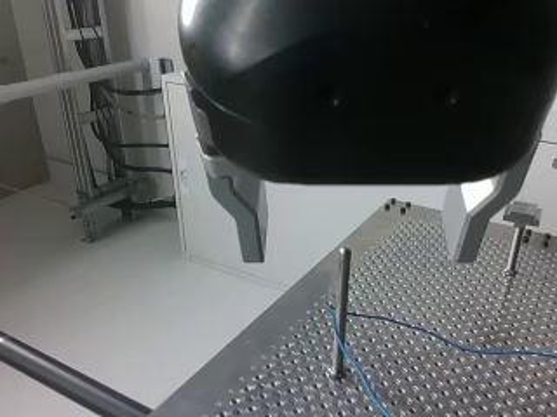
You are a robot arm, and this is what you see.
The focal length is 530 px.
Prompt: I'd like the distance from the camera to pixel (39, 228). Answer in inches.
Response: 93

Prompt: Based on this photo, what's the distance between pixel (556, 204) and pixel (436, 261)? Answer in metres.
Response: 0.66

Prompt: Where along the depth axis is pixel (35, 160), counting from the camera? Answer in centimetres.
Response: 272

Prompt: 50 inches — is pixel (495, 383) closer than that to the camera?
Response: Yes

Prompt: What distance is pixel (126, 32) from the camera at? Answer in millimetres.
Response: 2167

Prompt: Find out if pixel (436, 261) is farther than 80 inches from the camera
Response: No

